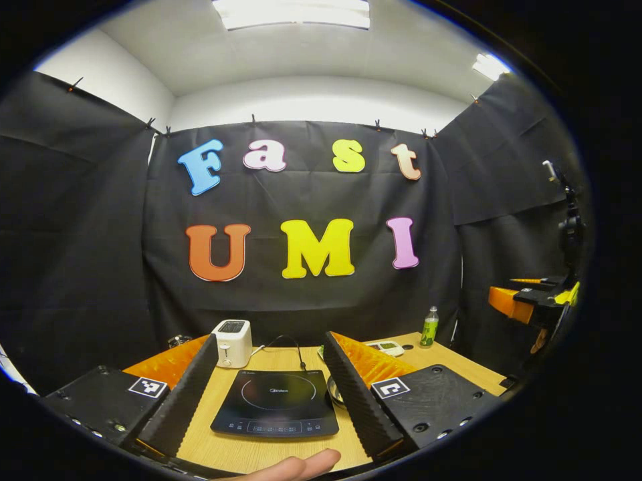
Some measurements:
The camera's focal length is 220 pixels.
Depth reading at the spot at (x=167, y=96)? Give it in m. Answer: 1.295 meters
Camera-to-spot at (x=388, y=235) range? Give it in m. Answer: 1.146 meters
I wonder if the spot at (x=437, y=318) is further away from the camera than the spot at (x=292, y=194). Answer: No
What is the true 3D distance from the spot at (x=437, y=318) to the spot at (x=292, y=194)? Give it in m. Answer: 0.953 meters
